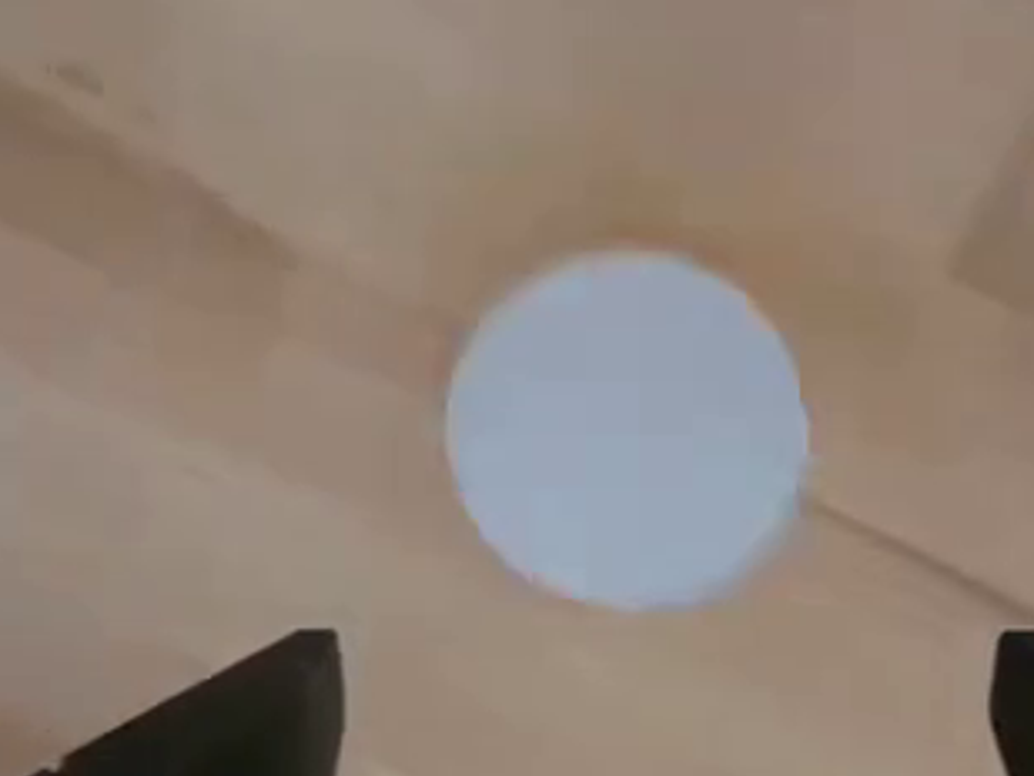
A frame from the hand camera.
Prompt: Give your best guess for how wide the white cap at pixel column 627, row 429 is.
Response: About 4.4 centimeters

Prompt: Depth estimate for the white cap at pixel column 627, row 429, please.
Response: About 13.2 centimeters

